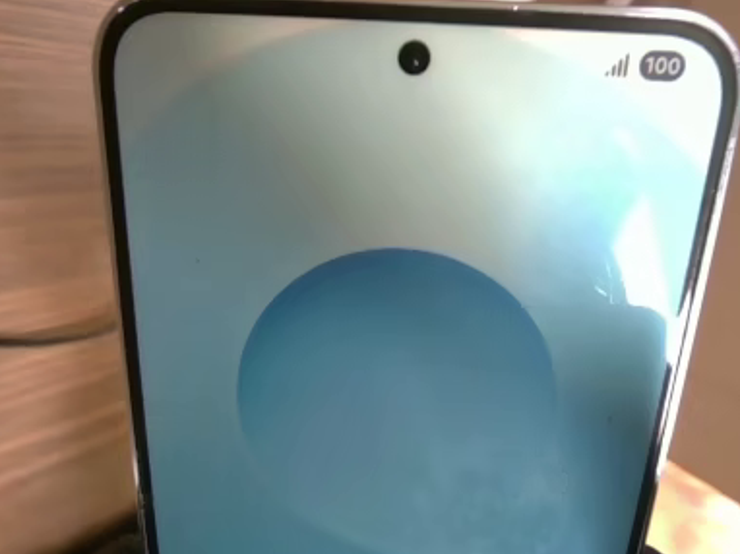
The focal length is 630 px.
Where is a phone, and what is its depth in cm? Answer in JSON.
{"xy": [417, 179], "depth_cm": 7.0}
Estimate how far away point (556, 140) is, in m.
0.068
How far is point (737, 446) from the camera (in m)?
0.781
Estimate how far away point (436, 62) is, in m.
0.066
